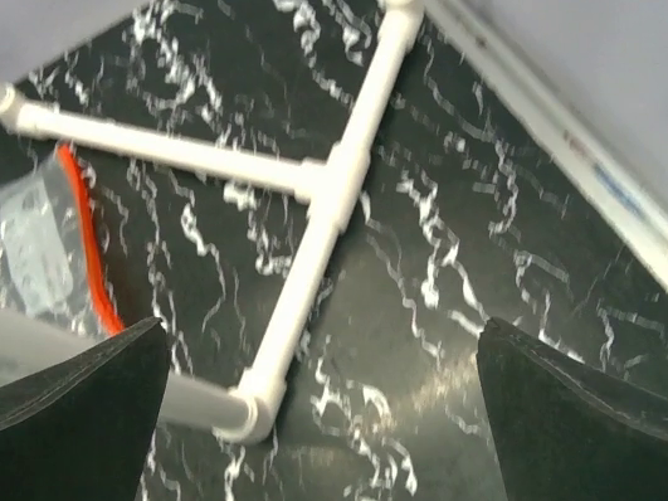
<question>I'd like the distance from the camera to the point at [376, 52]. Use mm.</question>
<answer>approximately 484 millimeters</answer>
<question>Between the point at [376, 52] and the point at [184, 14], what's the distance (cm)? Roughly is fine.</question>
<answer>approximately 25 centimeters</answer>
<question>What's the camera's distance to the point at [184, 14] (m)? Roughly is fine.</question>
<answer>approximately 0.60 meters</answer>
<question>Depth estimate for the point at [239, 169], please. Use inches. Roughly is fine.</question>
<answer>approximately 19 inches</answer>
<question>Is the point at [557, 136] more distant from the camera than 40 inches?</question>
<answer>nope</answer>
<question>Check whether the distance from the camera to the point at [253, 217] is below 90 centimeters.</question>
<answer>yep</answer>
